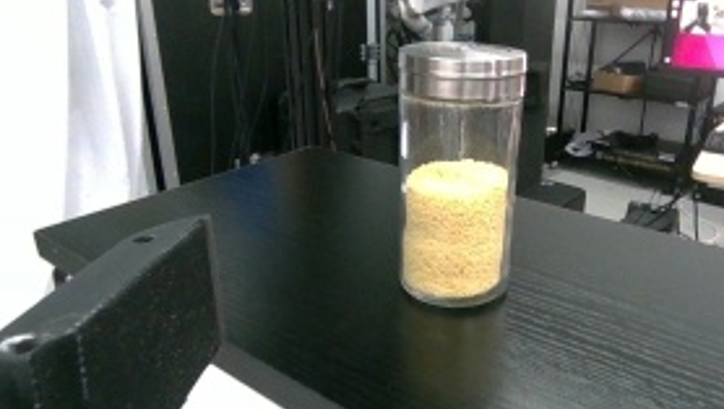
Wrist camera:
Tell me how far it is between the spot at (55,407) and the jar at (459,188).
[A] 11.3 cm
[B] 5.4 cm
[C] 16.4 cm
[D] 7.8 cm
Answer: C
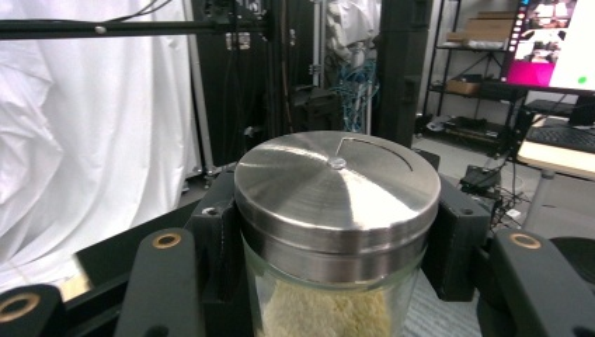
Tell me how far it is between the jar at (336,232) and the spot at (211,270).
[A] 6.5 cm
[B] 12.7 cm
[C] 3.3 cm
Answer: C
